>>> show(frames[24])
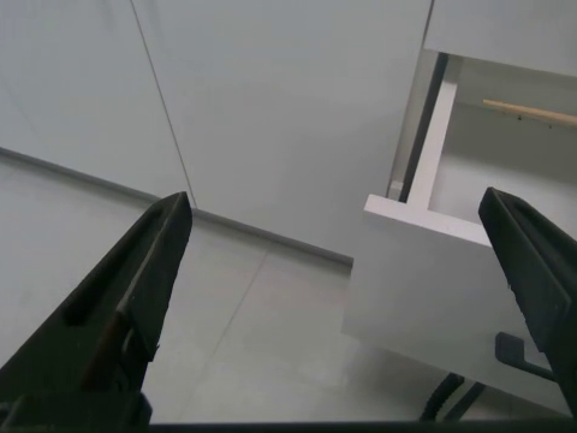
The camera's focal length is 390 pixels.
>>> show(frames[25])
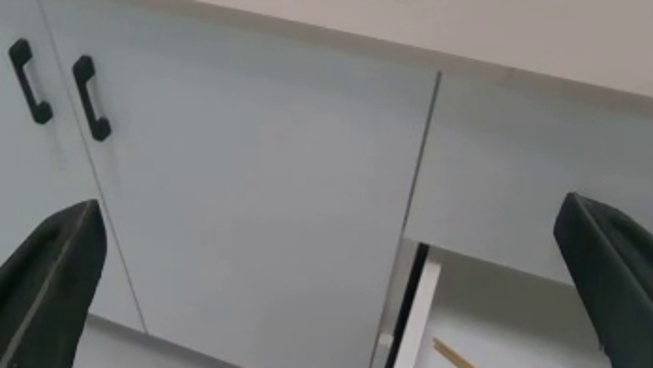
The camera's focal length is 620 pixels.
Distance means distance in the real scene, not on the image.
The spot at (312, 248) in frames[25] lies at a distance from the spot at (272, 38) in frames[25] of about 27.2 cm.
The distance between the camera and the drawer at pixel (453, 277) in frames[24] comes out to 29.4 cm.
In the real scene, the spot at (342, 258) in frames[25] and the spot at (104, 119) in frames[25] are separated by 30.5 cm, point to point.
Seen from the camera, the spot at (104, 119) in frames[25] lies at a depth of 65.7 cm.
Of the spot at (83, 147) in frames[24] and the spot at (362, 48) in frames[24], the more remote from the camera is the spot at (83, 147) in frames[24].
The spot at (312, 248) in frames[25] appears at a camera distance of 71.4 cm.
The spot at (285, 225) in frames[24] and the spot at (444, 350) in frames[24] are 42.3 cm apart.
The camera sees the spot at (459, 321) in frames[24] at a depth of 33.1 cm.
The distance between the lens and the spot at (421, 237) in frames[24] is 27.8 cm.
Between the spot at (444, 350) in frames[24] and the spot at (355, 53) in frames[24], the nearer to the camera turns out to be the spot at (444, 350) in frames[24].
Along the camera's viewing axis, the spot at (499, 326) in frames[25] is 78.1 cm out.
